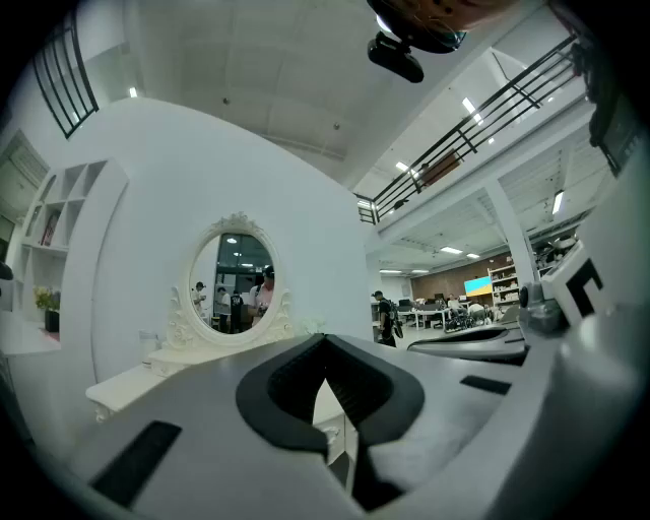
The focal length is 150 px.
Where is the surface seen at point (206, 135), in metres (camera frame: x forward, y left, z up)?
(0.874, 0.969, 1.032)

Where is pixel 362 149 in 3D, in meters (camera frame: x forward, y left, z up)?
(4.180, -1.232, 3.489)

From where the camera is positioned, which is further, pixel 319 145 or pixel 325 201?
pixel 319 145

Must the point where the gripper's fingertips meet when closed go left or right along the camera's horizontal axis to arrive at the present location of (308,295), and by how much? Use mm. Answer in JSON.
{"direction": "left", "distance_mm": 96}

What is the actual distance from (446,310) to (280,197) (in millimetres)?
6192

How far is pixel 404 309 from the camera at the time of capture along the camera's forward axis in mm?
5289

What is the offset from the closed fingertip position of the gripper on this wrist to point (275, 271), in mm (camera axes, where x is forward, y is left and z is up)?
(694, 265, -13)

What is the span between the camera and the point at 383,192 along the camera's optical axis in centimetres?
381.6

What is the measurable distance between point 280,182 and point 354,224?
667 mm

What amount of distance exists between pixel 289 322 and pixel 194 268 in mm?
588

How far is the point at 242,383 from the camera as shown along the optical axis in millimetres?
49

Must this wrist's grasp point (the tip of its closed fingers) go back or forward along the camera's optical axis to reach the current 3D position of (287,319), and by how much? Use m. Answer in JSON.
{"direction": "forward", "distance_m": 0.651}

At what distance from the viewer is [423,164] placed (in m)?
2.95

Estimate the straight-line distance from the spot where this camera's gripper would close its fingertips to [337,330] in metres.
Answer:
0.88

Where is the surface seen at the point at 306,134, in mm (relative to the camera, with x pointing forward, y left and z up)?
(3767, 502, 3689)

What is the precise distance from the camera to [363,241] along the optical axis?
1.21 meters

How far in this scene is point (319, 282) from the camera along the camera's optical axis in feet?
3.07

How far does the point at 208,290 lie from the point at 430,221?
3.68m

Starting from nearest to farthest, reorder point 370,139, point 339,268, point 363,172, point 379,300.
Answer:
point 339,268, point 379,300, point 370,139, point 363,172

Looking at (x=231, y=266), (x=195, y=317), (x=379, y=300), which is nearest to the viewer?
(x=195, y=317)

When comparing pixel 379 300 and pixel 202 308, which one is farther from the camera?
pixel 379 300

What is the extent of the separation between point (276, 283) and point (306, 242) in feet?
1.10

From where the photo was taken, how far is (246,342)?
0.64 m

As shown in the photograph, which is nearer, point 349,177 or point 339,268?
point 339,268

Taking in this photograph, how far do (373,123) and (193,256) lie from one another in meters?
5.08

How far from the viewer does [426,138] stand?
3.39 metres

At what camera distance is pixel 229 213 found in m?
0.81
